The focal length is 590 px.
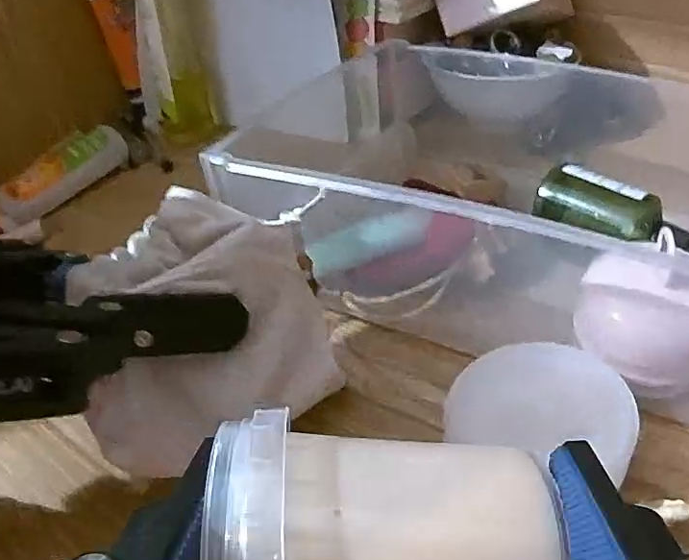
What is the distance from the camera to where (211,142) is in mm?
452

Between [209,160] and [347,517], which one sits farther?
[209,160]

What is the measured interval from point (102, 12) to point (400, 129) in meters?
0.285

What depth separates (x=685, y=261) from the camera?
0.504ft

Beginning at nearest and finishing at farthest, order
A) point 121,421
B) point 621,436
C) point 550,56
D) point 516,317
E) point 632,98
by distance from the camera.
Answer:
point 621,436 → point 121,421 → point 516,317 → point 632,98 → point 550,56

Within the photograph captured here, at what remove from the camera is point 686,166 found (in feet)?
0.908

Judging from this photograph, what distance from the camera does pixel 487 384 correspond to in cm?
18.8

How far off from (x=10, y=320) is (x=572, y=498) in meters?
0.133

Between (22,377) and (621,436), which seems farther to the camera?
(621,436)

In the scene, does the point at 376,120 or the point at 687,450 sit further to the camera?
the point at 376,120

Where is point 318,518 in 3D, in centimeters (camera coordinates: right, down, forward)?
(-0.5, 3.9, 9.3)

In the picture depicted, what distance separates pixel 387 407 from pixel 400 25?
0.254 meters

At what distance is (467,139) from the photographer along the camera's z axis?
354mm

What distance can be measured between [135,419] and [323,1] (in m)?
0.282

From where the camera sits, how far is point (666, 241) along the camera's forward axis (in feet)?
0.585

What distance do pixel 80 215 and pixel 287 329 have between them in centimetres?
26.2

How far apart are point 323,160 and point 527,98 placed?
0.120m

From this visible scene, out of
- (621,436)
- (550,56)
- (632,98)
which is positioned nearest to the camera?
(621,436)

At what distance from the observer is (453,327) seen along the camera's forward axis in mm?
231

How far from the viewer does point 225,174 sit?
24.4 cm

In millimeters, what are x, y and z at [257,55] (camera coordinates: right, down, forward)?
(-66, -164, 412)

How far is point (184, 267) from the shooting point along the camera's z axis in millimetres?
184

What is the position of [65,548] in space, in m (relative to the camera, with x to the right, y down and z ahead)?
(-0.107, 0.099, 0.190)
